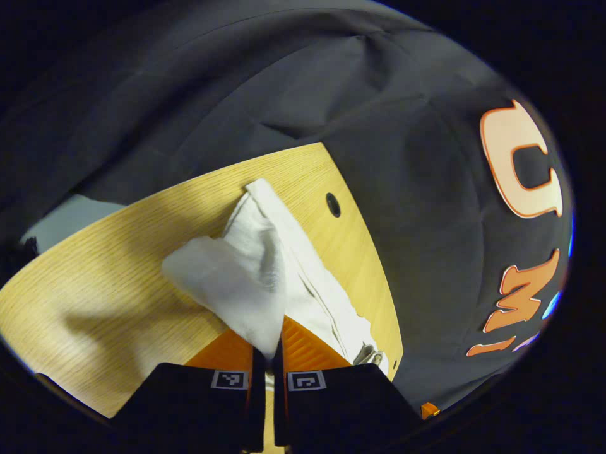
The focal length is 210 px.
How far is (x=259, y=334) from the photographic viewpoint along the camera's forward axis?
0.10 meters

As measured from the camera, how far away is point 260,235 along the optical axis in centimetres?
22.1

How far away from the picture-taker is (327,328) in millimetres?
269

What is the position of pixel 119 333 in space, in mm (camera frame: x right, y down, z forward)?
(-131, 93, 81)

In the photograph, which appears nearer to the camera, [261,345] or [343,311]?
[261,345]

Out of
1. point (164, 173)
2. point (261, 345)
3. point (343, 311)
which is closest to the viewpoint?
point (261, 345)

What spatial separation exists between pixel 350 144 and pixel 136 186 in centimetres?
75.9

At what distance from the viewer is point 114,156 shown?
0.36 meters

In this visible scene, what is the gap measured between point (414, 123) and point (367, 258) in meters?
0.41

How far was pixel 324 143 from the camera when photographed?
514 millimetres

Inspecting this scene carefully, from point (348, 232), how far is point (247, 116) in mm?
371

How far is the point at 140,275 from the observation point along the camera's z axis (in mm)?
117

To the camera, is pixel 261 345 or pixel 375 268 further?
pixel 375 268

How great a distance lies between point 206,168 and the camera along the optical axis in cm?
43.7

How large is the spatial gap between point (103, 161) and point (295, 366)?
70.6 cm

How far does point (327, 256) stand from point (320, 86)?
1.256ft

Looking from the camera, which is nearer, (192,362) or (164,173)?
(192,362)

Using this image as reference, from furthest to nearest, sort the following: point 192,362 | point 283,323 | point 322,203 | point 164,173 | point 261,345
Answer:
point 164,173 → point 322,203 → point 283,323 → point 261,345 → point 192,362

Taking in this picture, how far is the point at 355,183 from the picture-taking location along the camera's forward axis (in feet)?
1.75

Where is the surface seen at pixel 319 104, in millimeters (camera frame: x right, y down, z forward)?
(48, -290, 351)

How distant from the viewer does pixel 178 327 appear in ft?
0.41

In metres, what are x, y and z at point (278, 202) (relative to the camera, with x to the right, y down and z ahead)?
(-0.033, -0.037, 0.265)

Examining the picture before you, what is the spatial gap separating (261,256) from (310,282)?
99mm
